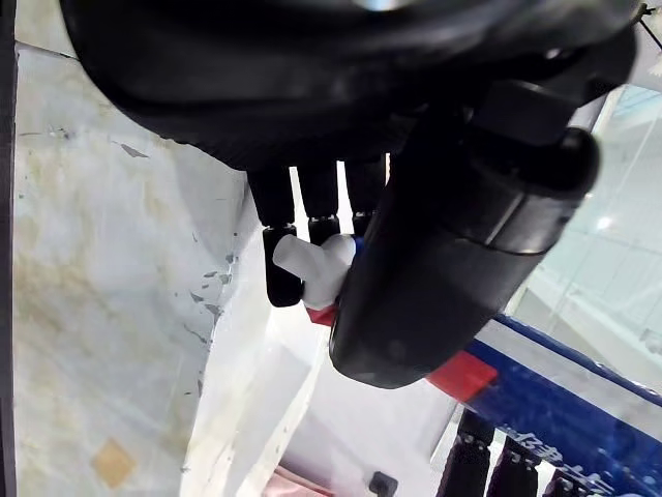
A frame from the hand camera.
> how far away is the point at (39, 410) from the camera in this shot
About 7.7in from the camera.
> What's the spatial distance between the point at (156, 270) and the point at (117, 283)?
About 1.0in, straight-line.
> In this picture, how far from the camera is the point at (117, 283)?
I'd estimate 6.4in.
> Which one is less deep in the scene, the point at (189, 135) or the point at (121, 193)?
The point at (189, 135), I think.
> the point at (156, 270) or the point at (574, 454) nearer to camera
Going with the point at (574, 454).
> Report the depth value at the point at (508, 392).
Maybe 3.5in.
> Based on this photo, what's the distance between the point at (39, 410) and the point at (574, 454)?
Somewhere around 11.0in.
